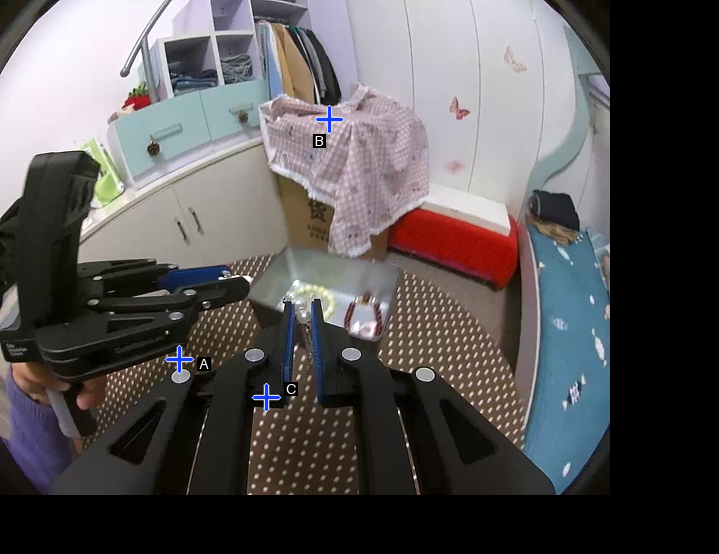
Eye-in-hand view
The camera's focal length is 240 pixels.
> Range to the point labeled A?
25.4 cm.
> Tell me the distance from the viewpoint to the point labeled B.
Maybe 77.5 cm.
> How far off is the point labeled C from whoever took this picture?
It's 6.2 cm away.
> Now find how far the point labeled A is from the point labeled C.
Estimated: 25.9 cm.
